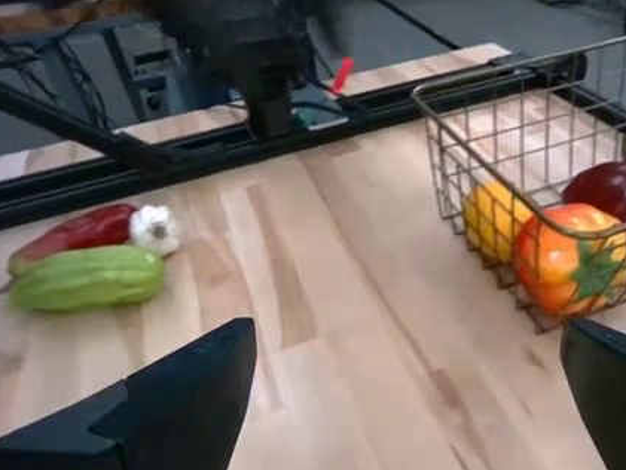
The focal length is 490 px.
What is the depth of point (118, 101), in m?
2.391
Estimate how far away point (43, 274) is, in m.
0.386
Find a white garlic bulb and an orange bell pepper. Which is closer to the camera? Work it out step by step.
White garlic bulb: at (155, 226), depth ~ 42.7 cm
Orange bell pepper: at (571, 269), depth ~ 31.8 cm
Comparison: 31.8 < 42.7
Closer: orange bell pepper
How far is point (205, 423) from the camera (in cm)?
8.1
